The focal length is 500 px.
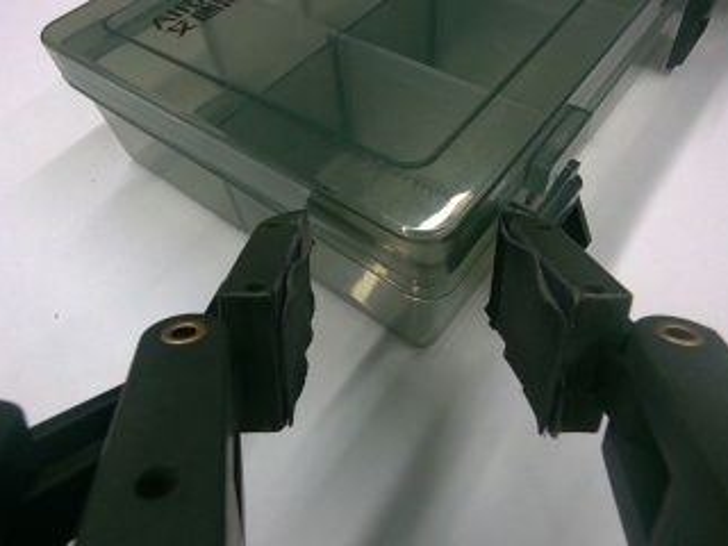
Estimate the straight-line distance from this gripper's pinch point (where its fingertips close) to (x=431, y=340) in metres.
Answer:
0.02

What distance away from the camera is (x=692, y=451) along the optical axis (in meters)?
0.05

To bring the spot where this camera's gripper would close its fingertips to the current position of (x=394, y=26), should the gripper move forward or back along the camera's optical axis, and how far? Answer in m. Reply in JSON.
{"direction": "forward", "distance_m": 0.031}

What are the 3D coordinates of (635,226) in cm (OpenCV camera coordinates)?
(8.0, -1.4, 14.3)

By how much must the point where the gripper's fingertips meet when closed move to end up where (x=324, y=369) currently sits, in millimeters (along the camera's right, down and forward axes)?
(-22, 23, 14)

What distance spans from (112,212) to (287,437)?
0.322ft

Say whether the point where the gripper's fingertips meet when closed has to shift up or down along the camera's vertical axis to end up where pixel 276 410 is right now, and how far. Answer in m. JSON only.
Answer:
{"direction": "down", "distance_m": 0.020}

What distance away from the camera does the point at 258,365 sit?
0.248 feet

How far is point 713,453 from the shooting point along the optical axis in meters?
0.05

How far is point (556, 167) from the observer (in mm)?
102

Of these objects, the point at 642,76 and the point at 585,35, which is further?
the point at 642,76

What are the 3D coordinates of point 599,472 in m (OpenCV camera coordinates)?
(0.052, 0.044, 0.107)

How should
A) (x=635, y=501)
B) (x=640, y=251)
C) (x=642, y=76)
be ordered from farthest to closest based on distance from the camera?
1. (x=642, y=76)
2. (x=640, y=251)
3. (x=635, y=501)

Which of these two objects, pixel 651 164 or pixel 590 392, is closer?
pixel 590 392

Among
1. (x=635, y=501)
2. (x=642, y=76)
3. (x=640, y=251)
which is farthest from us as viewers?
(x=642, y=76)

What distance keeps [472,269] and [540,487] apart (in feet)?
0.17

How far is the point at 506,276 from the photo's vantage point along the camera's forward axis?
0.301 feet

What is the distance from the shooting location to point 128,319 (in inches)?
5.47

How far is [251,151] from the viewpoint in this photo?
0.348ft

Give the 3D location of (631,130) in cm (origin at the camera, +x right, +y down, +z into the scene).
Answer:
(9.1, -4.8, 16.5)

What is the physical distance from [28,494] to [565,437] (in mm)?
102

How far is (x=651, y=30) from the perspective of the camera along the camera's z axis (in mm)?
138

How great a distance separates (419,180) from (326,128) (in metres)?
0.03

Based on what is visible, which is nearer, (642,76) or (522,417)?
(522,417)

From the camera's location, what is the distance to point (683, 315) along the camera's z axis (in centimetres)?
12.6

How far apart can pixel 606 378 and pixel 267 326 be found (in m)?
0.05

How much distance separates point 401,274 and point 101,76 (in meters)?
0.10
